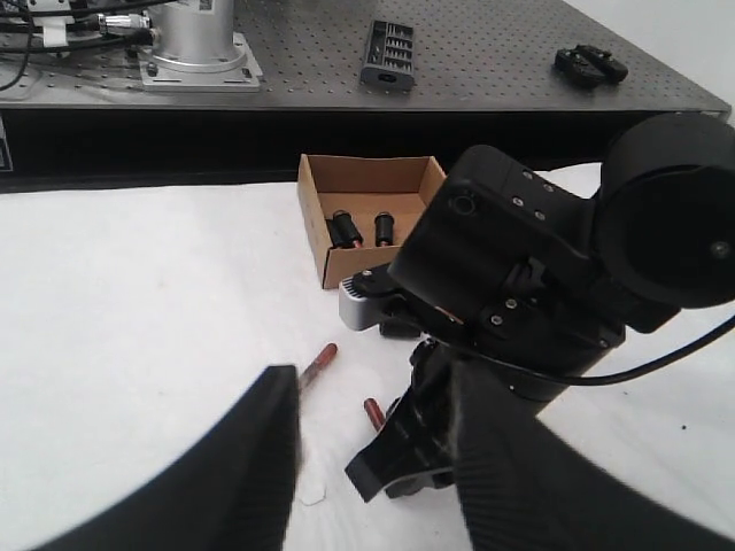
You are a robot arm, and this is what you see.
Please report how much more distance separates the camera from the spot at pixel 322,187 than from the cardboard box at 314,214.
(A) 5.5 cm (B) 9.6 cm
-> B
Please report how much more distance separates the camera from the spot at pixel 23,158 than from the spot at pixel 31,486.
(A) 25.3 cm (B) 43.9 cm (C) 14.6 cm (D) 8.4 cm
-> A
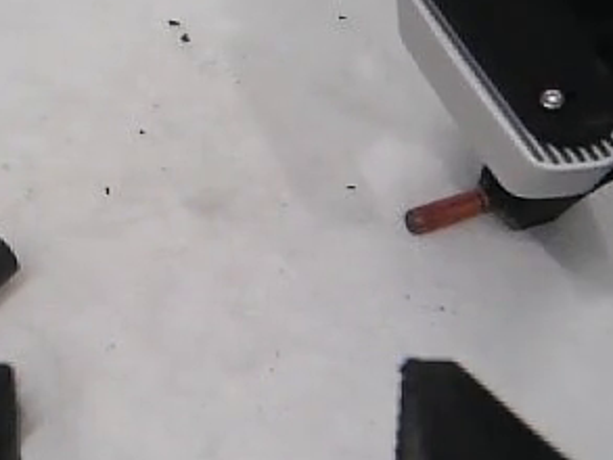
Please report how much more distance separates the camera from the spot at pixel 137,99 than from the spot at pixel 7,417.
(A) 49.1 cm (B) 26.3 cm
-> B
